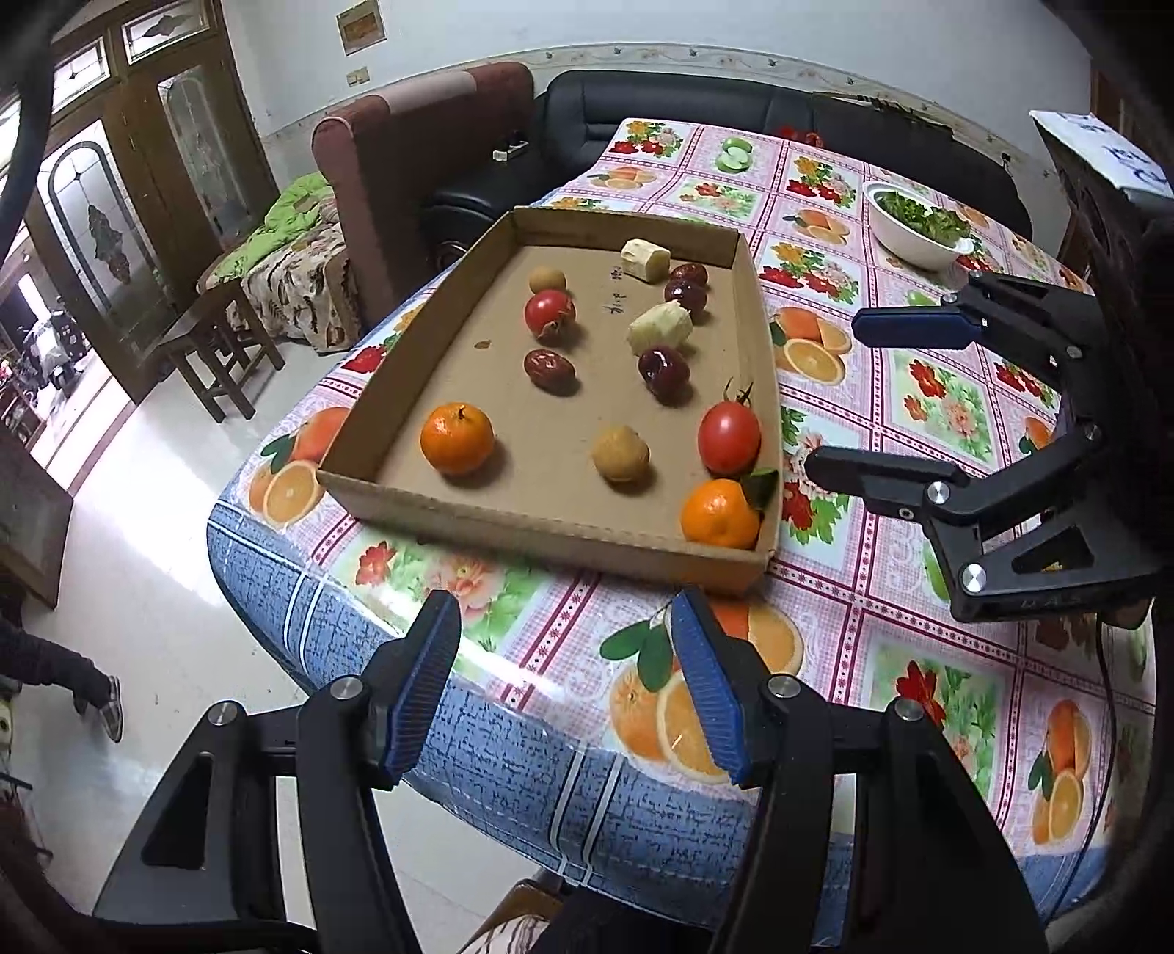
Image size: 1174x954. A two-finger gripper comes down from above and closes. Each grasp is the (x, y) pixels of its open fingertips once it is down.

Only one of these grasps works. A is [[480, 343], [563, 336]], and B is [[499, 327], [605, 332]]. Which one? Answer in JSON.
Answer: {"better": "B", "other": "finger_hits_object"}

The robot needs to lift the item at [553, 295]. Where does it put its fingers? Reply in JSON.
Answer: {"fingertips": [[511, 333], [592, 324]]}

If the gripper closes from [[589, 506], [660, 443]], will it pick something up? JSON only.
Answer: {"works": true}

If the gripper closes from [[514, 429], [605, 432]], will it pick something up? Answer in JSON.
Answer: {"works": false, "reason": "misses"}

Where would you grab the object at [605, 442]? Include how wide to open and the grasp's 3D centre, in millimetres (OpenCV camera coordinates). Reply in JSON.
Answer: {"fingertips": [[572, 465], [669, 470]], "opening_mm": 48, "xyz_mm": [27, -7, 219]}

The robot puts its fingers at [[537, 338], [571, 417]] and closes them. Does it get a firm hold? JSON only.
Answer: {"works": false, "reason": "blocked"}

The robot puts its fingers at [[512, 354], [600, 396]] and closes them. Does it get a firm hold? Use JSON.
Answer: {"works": true}

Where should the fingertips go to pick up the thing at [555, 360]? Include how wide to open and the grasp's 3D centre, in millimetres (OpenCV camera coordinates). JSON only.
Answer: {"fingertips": [[506, 393], [595, 370]], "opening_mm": 54, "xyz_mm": [-8, -58, 258]}

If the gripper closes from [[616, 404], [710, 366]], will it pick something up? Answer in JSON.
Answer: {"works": true}

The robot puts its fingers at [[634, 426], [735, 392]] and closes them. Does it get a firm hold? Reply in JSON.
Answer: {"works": false, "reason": "misses"}

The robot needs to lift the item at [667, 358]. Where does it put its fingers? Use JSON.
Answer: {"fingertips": [[619, 375], [705, 387]]}

